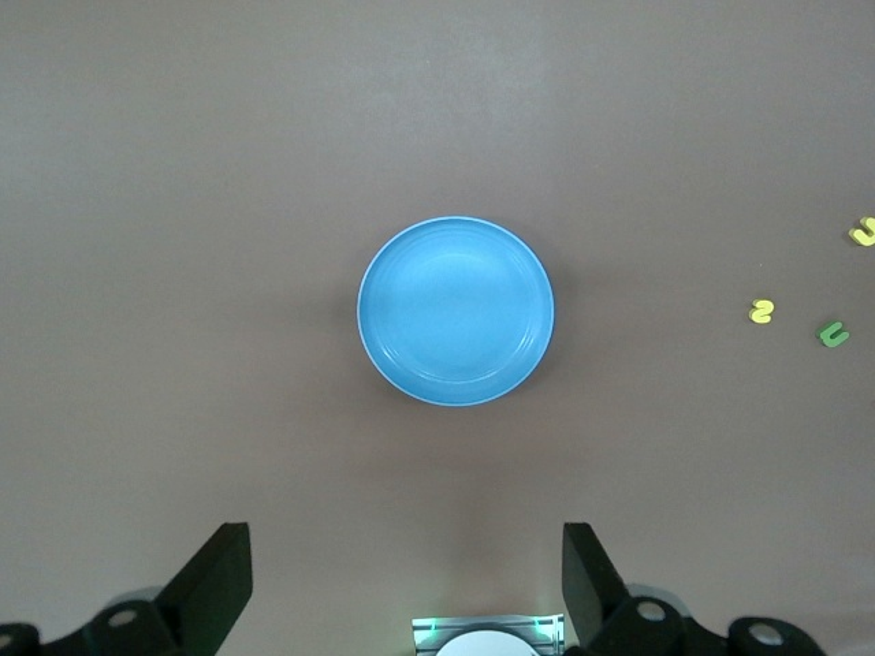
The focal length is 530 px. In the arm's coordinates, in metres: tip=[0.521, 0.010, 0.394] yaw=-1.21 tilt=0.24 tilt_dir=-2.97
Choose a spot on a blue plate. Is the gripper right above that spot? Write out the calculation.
Blue plate: at (454, 294)
Where the gripper would land: (447, 270)
Error right in the picture ≈ 0.006 m
Error up in the picture ≈ -0.025 m
Picture right, in the arm's axes = (cos(yaw), sin(yaw)) = (cos(-1.21), sin(-1.21)) = (0.353, -0.936)
Picture up, in the arm's axes = (-sin(yaw), cos(yaw)) = (0.936, 0.353)
Move = error right * picture right + error up * picture up = 0.006 * (0.353, -0.936) + (-0.025) * (0.936, 0.353) = (-0.021, -0.014) m
Target = tip + move = (0.521, 0.010) + (-0.021, -0.014) = (0.500, -0.004) m
Length of the move = sqrt((-0.021)^2 + (-0.014)^2) = 0.025 m
Lined up (within 0.02 m)? 0.025 >= 0.02, so no
